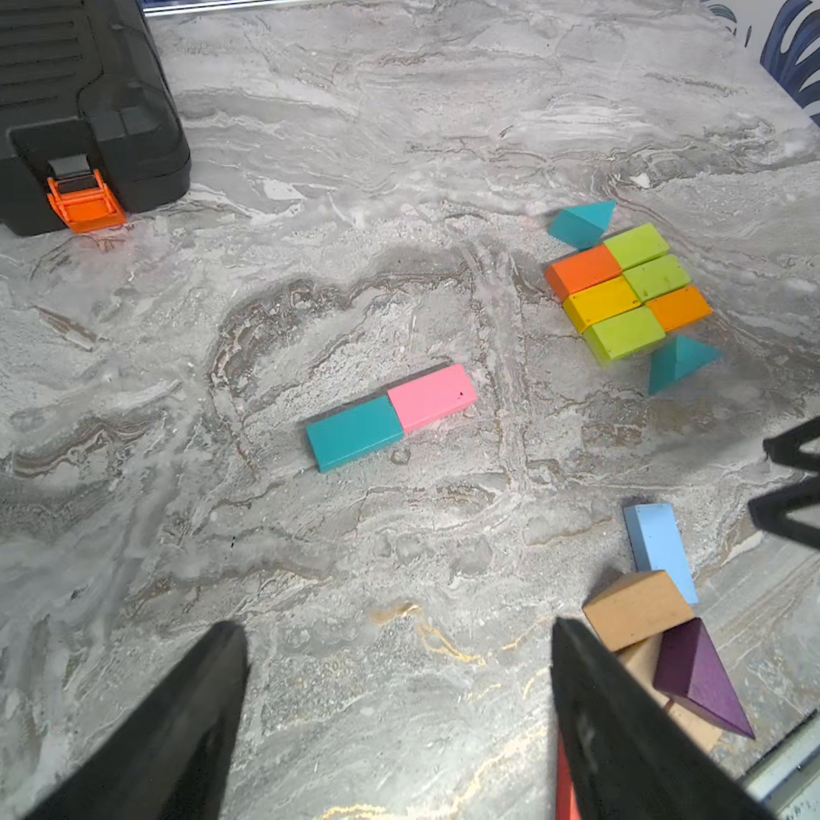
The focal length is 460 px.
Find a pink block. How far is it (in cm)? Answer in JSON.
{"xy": [426, 400], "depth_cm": 31.9}
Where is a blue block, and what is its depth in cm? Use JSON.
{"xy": [650, 519], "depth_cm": 31.4}
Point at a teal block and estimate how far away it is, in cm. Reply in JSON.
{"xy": [681, 357], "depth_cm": 35.1}
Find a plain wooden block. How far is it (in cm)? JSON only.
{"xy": [640, 605], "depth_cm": 28.1}
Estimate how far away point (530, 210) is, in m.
0.422
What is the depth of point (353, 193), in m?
0.396
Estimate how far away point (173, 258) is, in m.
0.346
